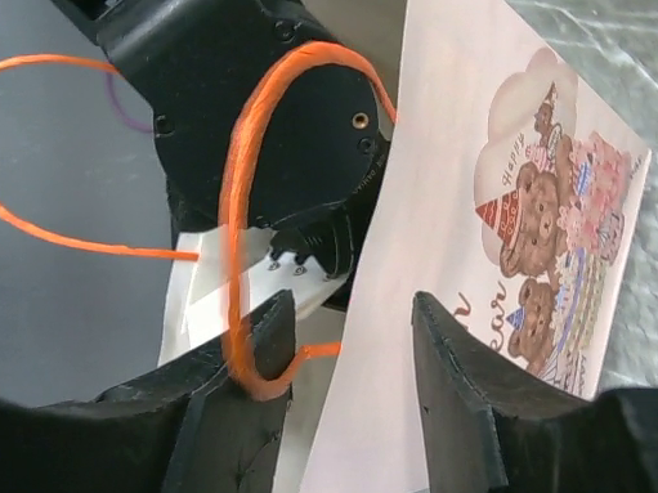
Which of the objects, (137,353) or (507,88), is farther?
(137,353)

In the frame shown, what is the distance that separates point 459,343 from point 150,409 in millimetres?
59

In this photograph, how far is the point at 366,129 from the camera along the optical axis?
0.13 meters

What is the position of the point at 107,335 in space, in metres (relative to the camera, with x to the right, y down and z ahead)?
(-0.218, 0.088, 0.520)

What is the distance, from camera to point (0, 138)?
0.57 meters

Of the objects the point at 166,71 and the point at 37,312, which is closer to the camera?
the point at 166,71

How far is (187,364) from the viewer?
0.09 metres

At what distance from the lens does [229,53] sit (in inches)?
4.54

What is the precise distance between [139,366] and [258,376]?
44.6 centimetres

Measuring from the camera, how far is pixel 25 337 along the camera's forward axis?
54.6 cm

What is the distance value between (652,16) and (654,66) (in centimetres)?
4.3

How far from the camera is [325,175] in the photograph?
13.5 centimetres

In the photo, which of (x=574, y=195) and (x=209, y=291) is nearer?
(x=209, y=291)

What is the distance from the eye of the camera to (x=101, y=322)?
1.714 feet

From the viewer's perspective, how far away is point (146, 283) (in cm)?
51.0

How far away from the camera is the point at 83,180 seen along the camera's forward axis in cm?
53.7

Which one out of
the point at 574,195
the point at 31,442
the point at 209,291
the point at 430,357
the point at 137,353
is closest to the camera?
the point at 31,442

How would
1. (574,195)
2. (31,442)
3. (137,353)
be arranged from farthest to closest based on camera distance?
(137,353)
(574,195)
(31,442)

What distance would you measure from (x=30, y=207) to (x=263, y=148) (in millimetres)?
517

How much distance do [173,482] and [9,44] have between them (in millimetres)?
654

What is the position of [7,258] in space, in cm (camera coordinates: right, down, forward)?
(-33.7, 1.2, 55.8)

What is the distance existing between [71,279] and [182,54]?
48.5 centimetres

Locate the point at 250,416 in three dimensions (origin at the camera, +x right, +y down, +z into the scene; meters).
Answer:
(-0.015, 0.033, 0.099)
